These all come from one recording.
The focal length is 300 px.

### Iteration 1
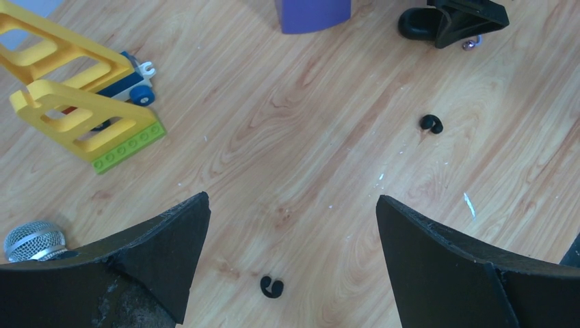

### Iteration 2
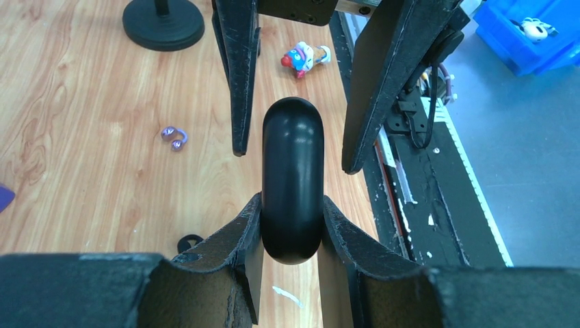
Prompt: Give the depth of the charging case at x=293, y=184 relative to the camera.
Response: approx. 4.1 inches

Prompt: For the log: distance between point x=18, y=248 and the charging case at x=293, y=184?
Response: approx. 11.8 inches

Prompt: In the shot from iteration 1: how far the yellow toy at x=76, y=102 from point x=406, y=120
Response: approx. 13.7 inches

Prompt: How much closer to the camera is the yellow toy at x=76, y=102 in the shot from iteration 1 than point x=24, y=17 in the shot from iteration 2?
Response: 4.7 inches

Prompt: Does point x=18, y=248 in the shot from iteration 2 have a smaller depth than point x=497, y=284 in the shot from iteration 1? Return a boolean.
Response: false

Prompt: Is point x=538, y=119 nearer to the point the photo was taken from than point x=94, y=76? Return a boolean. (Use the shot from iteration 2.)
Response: false

